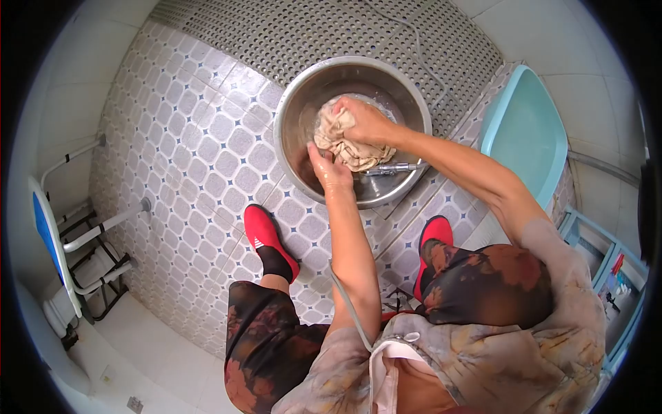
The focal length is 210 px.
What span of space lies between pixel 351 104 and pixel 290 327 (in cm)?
39.8

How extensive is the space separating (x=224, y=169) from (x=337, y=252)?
390mm

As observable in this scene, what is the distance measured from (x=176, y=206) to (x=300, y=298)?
51.9cm

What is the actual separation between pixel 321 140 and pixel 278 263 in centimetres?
33.3

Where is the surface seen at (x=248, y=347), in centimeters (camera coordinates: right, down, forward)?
(-10.8, 17.8, 22.1)

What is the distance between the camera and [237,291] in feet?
1.092

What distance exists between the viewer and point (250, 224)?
21.28 inches

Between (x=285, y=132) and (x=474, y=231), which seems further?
(x=474, y=231)

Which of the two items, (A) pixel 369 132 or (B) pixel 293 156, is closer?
(A) pixel 369 132

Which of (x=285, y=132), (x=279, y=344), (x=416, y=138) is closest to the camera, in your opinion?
(x=279, y=344)

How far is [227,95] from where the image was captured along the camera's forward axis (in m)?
0.446

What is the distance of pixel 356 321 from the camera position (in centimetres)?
25.5

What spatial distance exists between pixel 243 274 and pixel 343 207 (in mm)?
455

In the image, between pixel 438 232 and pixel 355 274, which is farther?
pixel 438 232

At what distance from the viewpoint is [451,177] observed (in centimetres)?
29.8

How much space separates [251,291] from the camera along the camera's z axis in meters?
0.346

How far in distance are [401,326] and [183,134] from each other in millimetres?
680

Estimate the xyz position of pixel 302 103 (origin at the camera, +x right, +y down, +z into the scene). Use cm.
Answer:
(-6.2, -23.4, 41.6)

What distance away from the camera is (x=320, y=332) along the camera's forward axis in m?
0.304

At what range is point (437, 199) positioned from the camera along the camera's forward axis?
44.9 cm

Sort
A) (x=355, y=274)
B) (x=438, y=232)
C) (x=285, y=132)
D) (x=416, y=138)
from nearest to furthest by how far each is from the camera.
1. (x=416, y=138)
2. (x=355, y=274)
3. (x=285, y=132)
4. (x=438, y=232)

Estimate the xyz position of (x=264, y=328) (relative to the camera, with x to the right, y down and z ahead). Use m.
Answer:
(-0.098, 0.172, 0.270)

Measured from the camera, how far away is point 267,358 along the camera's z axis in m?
0.196
